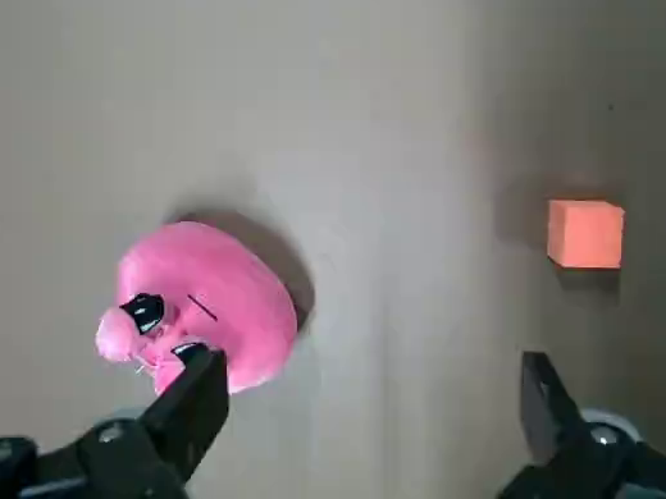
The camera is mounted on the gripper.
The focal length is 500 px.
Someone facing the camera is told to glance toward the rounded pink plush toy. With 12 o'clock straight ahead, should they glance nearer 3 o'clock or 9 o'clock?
3 o'clock
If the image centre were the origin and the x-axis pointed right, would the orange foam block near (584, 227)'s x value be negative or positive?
Positive
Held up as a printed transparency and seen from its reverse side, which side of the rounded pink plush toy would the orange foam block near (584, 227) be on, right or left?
Left
